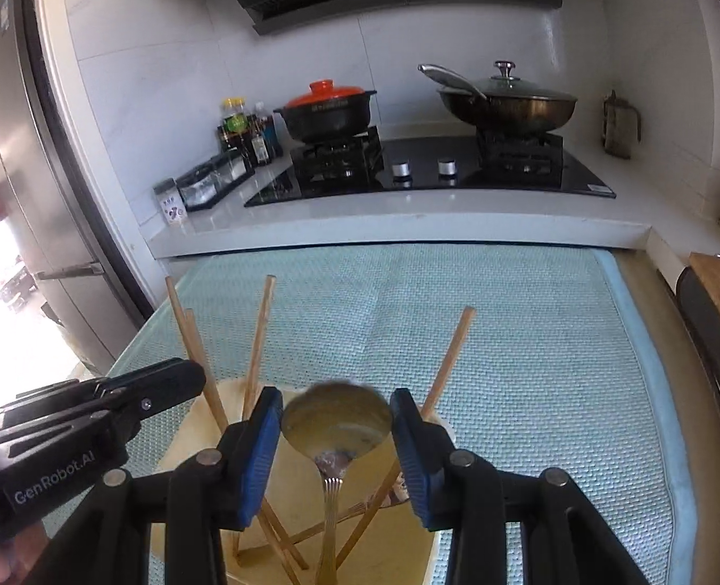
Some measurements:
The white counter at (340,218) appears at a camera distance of 20.1 in.
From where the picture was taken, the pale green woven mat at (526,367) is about 11.9 in away.
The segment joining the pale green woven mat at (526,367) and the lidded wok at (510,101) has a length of 18.2 in.
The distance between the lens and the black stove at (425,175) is 22.9 in.
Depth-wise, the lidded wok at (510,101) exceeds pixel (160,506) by 16.3 in.
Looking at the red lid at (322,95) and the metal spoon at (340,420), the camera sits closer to the metal spoon.
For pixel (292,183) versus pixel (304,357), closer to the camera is pixel (304,357).
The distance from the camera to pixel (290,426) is 4.0 in.
